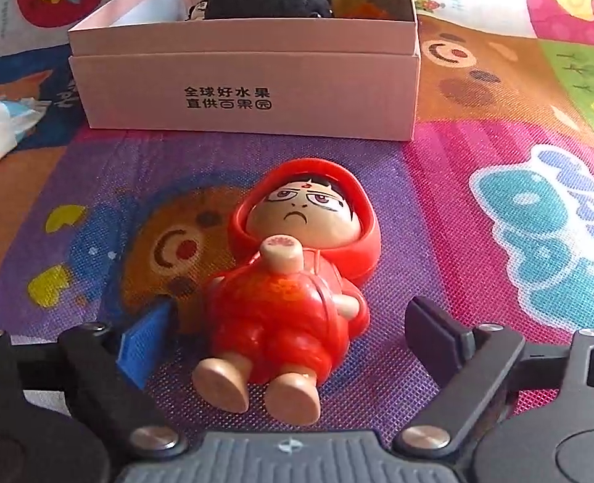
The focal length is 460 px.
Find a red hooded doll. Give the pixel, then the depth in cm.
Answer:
(297, 259), 11.2 cm

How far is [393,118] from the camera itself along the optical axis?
0.234 meters

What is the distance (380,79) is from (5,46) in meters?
0.429

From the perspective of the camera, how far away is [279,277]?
0.364ft

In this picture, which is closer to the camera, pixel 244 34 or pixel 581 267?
pixel 581 267

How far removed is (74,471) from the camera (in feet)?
0.165

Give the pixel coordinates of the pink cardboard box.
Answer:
[247,86]

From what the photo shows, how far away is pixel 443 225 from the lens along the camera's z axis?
19.9cm

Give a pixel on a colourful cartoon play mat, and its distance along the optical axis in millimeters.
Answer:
(562, 240), 185 millimeters

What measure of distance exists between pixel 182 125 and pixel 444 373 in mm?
209

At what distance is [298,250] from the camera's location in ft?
0.369

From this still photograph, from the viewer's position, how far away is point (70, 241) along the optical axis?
202mm

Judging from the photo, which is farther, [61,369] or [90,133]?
[90,133]

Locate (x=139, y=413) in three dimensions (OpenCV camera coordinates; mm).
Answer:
(-24, 27, 66)

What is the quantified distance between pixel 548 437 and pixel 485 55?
358mm

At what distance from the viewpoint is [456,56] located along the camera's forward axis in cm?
31.9

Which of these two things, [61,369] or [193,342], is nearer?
[61,369]

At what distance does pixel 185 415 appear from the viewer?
0.141 metres

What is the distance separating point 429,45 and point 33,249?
315 millimetres

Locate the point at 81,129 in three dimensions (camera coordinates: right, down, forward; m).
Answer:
(-0.144, -0.072, 0.275)
